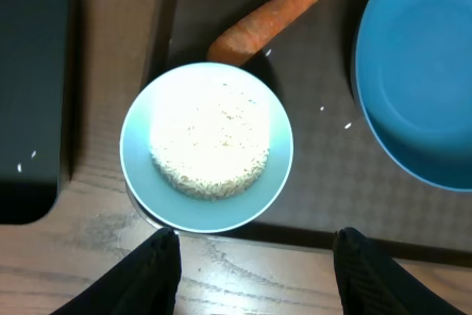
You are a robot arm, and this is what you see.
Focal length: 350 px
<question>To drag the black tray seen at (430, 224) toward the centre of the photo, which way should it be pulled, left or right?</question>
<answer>left</answer>
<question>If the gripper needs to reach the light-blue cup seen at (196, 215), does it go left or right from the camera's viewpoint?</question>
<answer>left</answer>
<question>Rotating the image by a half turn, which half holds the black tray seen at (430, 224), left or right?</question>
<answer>left</answer>
